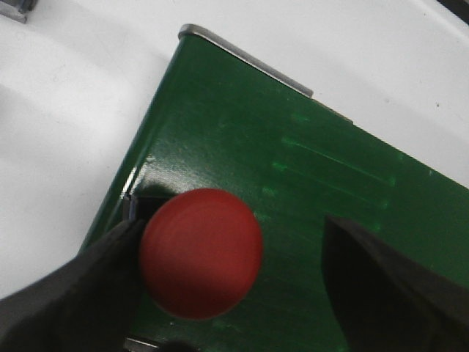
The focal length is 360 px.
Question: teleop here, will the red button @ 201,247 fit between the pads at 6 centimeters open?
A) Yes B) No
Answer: A

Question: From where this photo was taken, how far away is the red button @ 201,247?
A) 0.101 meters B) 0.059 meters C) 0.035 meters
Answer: A

